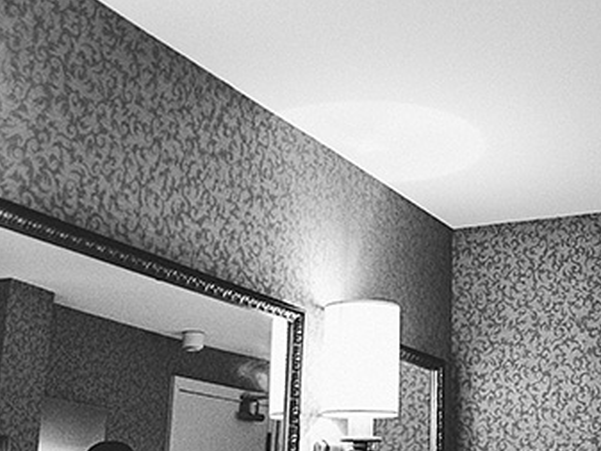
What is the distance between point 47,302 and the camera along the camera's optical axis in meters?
2.06

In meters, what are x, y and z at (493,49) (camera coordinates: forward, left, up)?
(2.40, -0.45, 0.42)

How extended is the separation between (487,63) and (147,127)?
2.69 feet

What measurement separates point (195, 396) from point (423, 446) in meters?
1.29

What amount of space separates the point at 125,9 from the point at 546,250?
6.29ft

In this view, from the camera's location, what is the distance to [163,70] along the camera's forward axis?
2460 millimetres

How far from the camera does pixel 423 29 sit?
7.64ft

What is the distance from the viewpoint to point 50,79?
2136 mm

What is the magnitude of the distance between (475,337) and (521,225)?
0.44 metres

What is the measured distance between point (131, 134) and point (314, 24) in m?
0.48

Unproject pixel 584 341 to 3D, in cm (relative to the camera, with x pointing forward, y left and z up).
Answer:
(350, -97, -40)

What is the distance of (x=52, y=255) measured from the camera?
81.9 inches

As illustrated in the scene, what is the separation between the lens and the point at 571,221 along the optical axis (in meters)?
3.63

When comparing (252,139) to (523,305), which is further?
(523,305)

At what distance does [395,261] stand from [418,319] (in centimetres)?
25

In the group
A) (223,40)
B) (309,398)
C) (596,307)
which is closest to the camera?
(223,40)

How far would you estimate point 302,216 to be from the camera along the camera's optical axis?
9.63 feet

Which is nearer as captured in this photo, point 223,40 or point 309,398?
point 223,40

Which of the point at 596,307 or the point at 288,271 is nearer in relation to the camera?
the point at 288,271

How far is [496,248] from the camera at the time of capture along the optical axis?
3751 millimetres

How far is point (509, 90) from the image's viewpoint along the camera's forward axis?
2623 millimetres

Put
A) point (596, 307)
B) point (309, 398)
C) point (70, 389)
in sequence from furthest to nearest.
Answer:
point (596, 307)
point (309, 398)
point (70, 389)

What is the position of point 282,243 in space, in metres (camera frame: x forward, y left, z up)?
(2.83, 0.05, -0.05)
